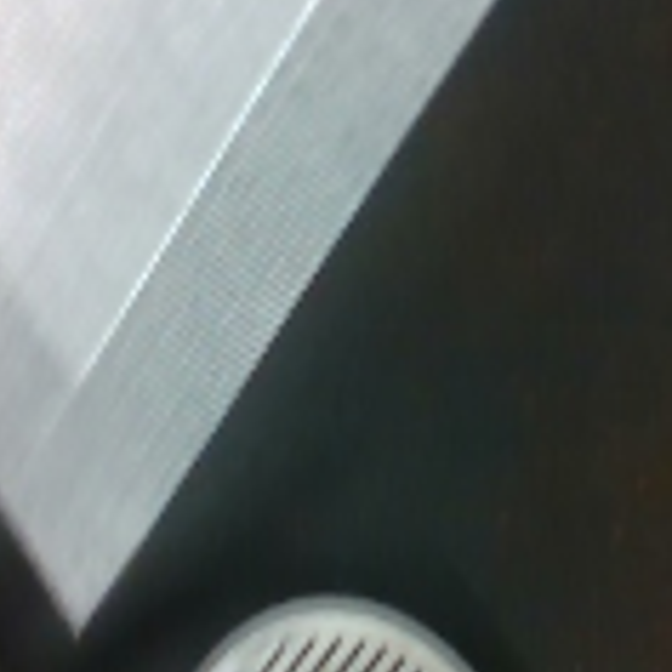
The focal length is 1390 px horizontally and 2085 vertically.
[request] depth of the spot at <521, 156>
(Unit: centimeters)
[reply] 45.6 cm
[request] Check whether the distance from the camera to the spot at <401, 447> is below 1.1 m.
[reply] Yes
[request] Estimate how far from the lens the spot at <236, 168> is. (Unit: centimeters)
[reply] 47.9 cm
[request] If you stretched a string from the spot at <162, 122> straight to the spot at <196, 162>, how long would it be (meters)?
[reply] 0.015 m
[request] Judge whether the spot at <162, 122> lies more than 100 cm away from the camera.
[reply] No
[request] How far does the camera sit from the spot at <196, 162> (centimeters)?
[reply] 48.2 cm
